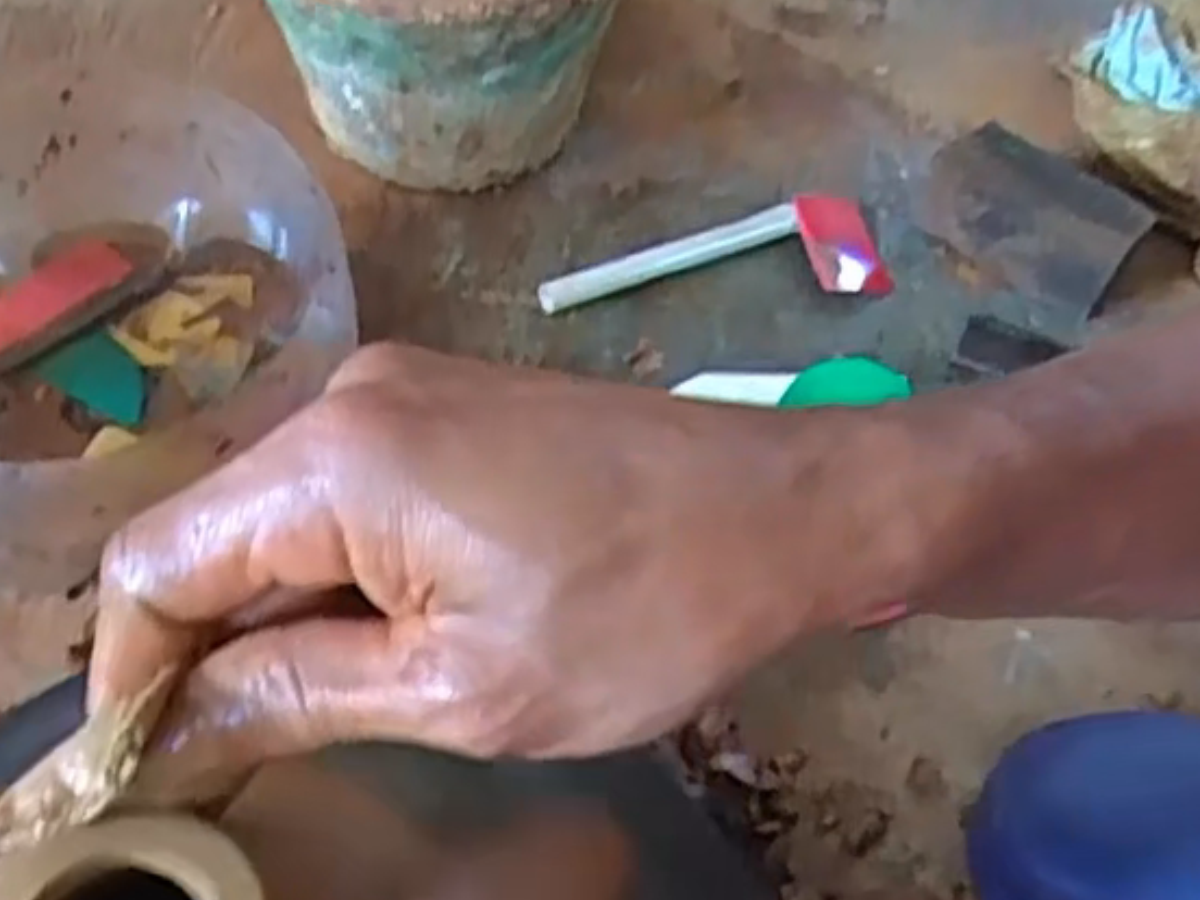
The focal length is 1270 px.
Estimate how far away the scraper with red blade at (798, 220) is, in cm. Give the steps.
Edges: (538, 288), (885, 266)
Actual size ≈ 20.4 cm
Size in the image = √((885 - 538)² + (288 - 266)²) = 348 px
Depth = focal length · actual size / size in the image = 1270 · 20.4 / 348 = 74.4 cm
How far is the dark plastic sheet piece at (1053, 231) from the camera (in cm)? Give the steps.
Edges: (930, 163), (1119, 280)
Actual size ≈ 13.1 cm
Size in the image = √((1119 - 930)² + (280 - 163)²) = 222 px
Depth = focal length · actual size / size in the image = 1270 · 13.1 / 222 = 74.9 cm
